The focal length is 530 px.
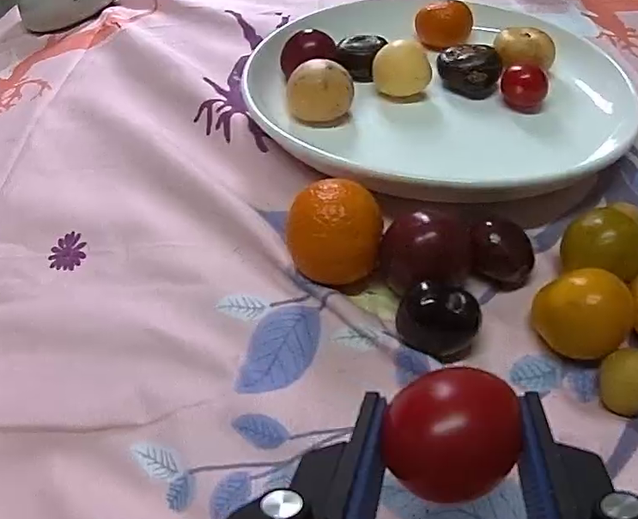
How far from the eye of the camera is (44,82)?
1.407 ft

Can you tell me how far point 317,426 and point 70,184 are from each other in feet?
0.755

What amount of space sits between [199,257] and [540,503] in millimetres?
206

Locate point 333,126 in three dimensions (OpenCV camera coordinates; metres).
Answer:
(0.007, -0.080, 0.314)

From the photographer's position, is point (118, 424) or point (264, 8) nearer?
point (118, 424)

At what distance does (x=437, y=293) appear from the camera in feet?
0.641

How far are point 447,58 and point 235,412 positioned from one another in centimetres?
26.1

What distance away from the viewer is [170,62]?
0.397m

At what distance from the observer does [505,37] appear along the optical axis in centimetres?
33.7

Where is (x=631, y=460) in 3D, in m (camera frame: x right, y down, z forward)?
(0.111, 0.075, 0.159)

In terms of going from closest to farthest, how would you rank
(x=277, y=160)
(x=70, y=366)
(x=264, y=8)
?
(x=70, y=366), (x=277, y=160), (x=264, y=8)

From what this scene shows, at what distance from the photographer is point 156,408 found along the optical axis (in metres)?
0.202

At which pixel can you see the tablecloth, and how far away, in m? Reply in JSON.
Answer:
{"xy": [46, 174], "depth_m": 0.324}

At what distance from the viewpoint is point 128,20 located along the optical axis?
505 mm

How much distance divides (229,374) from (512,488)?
118 millimetres

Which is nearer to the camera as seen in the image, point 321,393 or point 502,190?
point 321,393

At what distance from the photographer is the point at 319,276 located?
0.737 ft

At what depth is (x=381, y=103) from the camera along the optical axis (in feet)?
1.086
